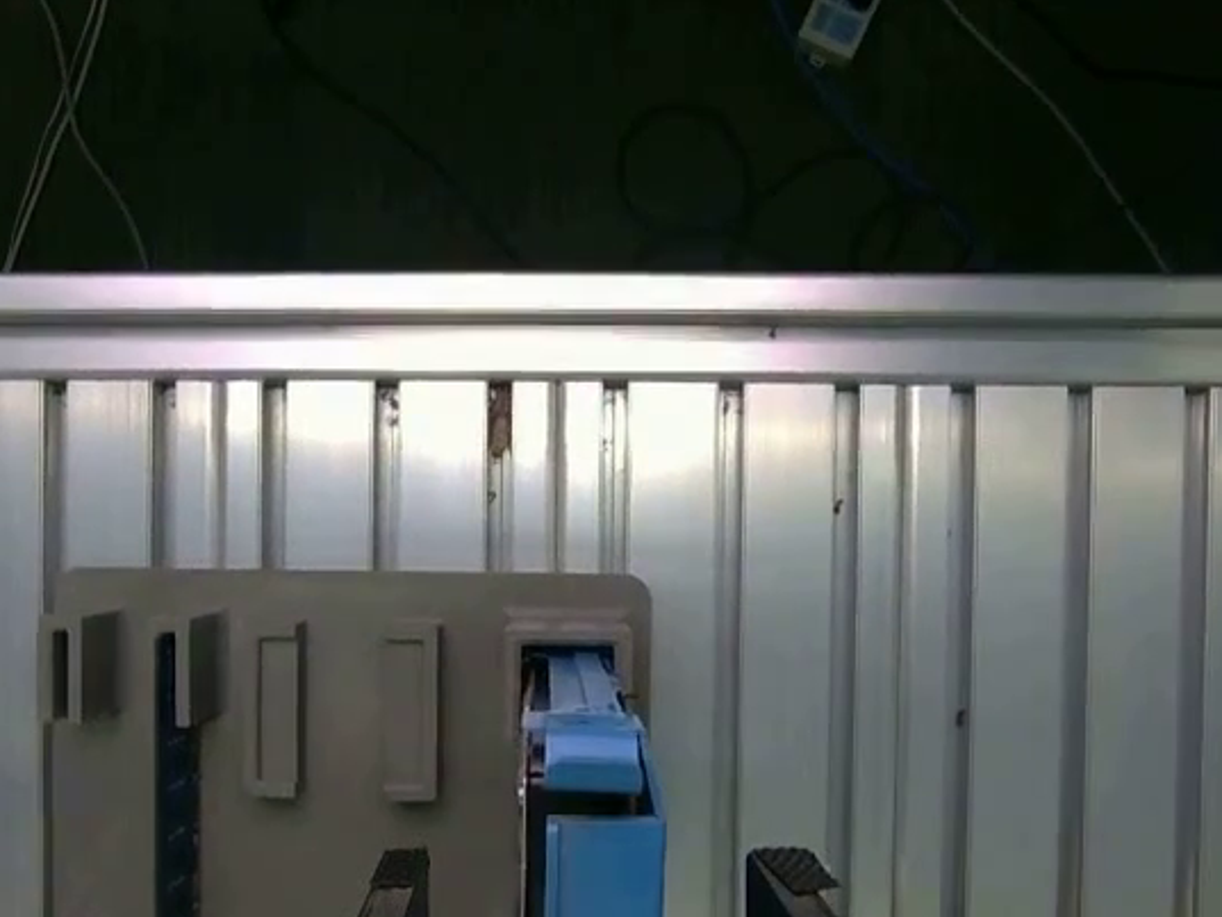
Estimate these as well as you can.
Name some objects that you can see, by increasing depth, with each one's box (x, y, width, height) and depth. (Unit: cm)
black cable: [849, 193, 125, 80]; 112.9 cm
black cable: [740, 146, 136, 113]; 112.9 cm
black cable: [614, 102, 142, 135]; 113.6 cm
black cable: [630, 232, 110, 41]; 113.8 cm

